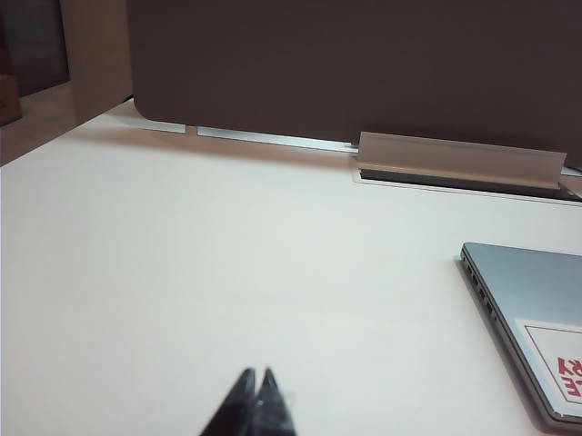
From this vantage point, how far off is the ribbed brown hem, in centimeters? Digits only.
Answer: not in frame
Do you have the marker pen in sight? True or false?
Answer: false
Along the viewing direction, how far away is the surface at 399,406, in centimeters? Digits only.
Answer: 28.8
